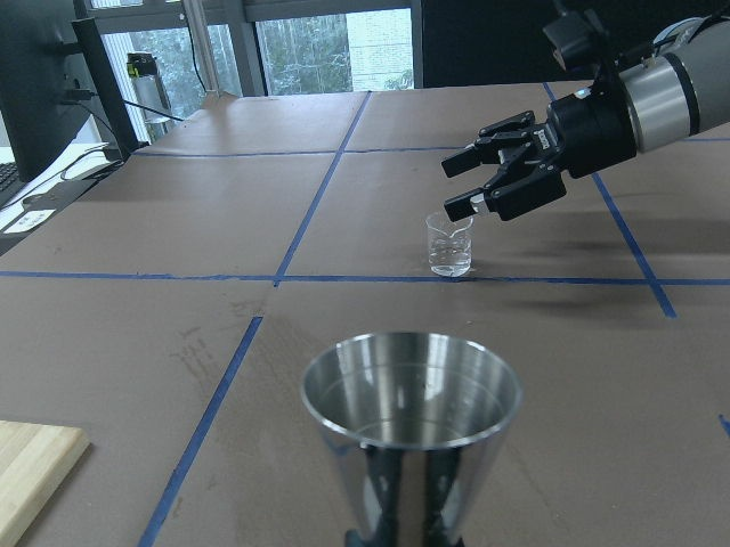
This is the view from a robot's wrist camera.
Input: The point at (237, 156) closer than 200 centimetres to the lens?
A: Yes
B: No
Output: A
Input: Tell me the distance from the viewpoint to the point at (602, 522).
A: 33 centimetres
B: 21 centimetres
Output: A
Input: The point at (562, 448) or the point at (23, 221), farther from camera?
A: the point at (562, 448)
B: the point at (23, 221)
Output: B
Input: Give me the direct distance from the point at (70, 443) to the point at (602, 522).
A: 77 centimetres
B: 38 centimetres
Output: B
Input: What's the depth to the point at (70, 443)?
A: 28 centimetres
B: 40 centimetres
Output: B
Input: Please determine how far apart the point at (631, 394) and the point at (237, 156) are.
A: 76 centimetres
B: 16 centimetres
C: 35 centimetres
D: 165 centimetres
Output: A
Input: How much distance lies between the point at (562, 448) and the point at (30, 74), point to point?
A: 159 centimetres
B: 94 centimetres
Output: B
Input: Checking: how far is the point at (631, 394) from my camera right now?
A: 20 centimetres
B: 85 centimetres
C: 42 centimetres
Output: C
